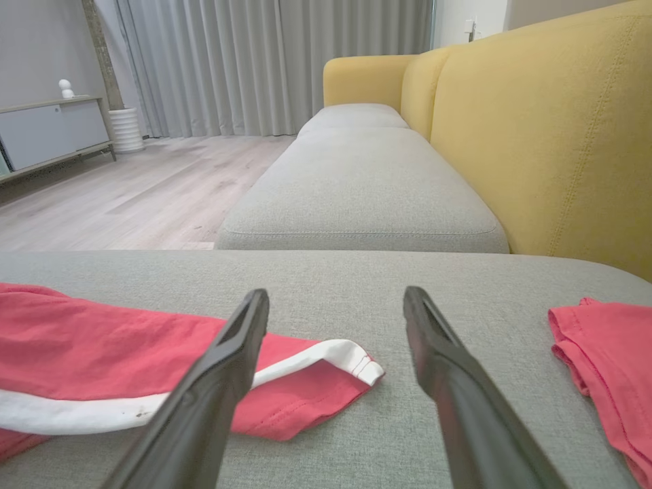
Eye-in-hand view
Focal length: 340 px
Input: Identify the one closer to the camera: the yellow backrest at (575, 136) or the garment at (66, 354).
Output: The garment
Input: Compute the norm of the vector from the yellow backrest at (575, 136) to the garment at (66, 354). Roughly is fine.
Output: 25 in
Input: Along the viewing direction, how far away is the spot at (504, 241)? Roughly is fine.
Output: 24 in
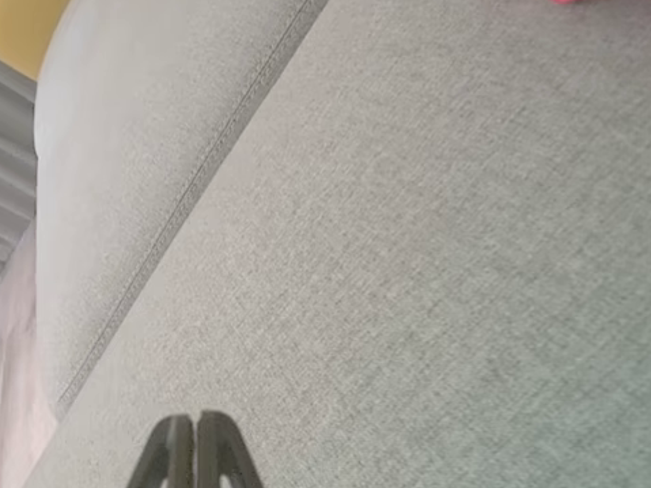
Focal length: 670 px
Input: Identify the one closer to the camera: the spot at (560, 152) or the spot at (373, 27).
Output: The spot at (560, 152)
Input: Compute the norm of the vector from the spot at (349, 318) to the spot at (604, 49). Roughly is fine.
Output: 4 in
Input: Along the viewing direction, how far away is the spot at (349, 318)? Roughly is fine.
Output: 9 in
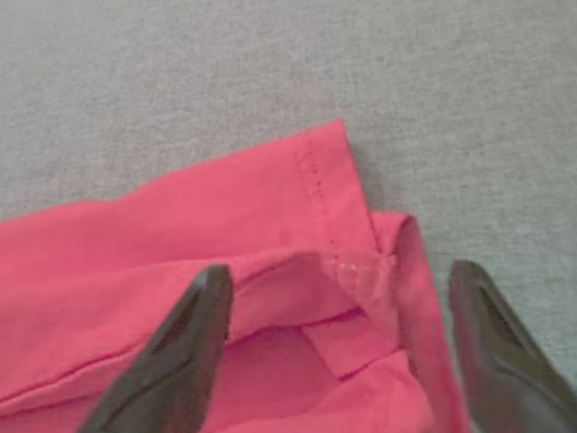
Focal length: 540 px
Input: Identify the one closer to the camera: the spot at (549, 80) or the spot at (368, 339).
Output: The spot at (368, 339)
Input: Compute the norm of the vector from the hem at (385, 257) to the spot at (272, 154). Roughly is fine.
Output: 2 in
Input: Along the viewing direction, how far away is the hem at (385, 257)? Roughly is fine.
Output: 6 in
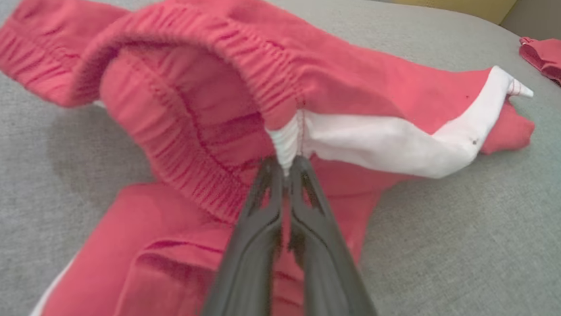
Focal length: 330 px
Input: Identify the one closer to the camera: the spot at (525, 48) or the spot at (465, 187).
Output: The spot at (465, 187)
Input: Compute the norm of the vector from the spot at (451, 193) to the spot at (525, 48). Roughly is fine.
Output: 13 in
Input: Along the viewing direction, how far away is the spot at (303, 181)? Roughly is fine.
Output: 4 in
